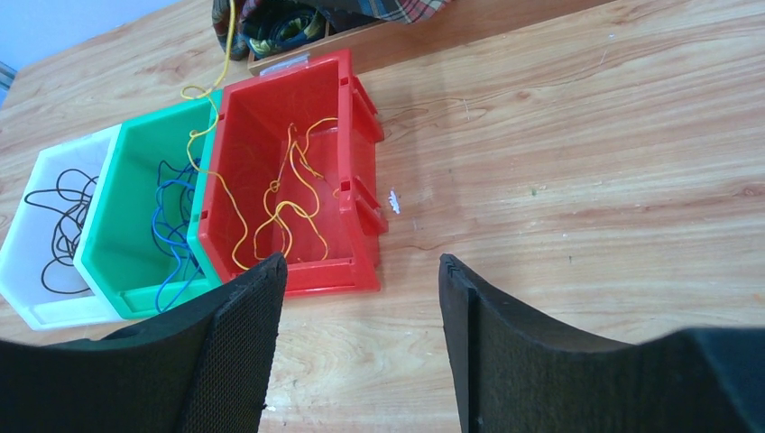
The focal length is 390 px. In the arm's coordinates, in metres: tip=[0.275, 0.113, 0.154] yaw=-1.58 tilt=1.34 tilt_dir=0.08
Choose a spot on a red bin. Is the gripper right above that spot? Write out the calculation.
Red bin: at (311, 92)
Spot straight below the gripper: (445, 327)
Gap right in the image ≈ -0.089 m
Gap up in the image ≈ 0.191 m
Image right, in the arm's axes = (cos(yaw), sin(yaw)) = (cos(-1.58), sin(-1.58)) = (-0.009, -1.000)
Image up, in the arm's axes = (-sin(yaw), cos(yaw)) = (1.000, -0.009)
Move = gap right × image right + gap up × image up = -0.089 × (-0.009, -1.000) + 0.191 × (1.000, -0.009) = (0.192, 0.087) m
New position = tip + move = (0.275, 0.113) + (0.192, 0.087) = (0.467, 0.200) m
Distance to move = √(0.192² + 0.087²) = 0.211 m
Lined up (within 0.02 m)? 0.211 ≥ 0.02, so no
